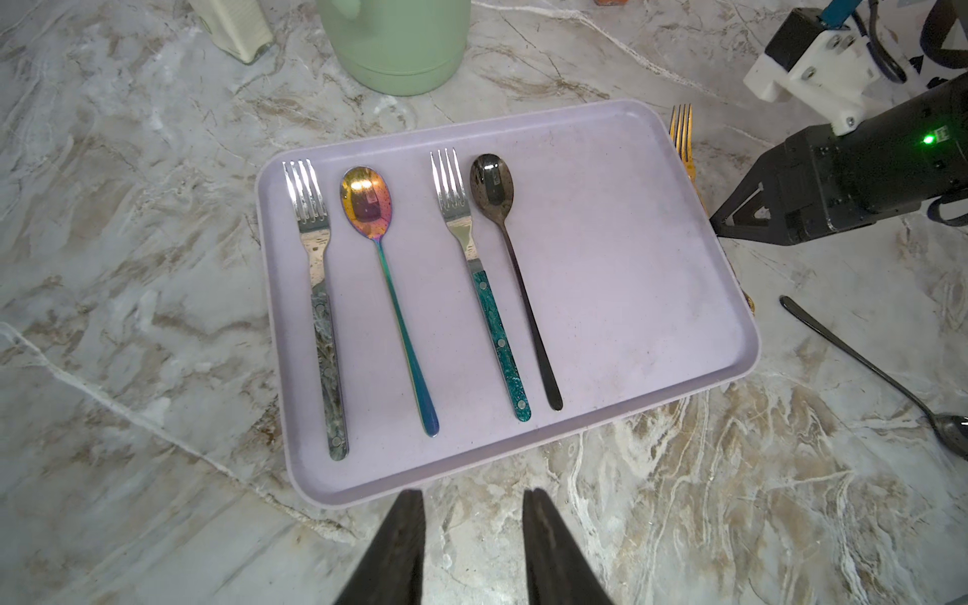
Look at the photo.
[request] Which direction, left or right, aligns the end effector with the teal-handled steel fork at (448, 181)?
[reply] left
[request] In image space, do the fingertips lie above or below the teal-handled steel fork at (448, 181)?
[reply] below
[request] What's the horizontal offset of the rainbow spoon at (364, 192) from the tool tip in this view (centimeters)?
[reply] left: 9.1 cm
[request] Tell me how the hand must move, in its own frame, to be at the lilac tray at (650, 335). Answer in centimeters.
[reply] right: 14.5 cm, then down: 5.9 cm, then forward: 18.5 cm
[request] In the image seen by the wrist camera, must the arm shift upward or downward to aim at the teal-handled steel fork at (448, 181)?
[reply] up
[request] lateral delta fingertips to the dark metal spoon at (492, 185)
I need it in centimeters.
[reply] right: 1.1 cm
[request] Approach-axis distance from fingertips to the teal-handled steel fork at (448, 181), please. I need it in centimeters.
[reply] about 25.8 cm
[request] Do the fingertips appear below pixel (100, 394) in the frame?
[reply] yes
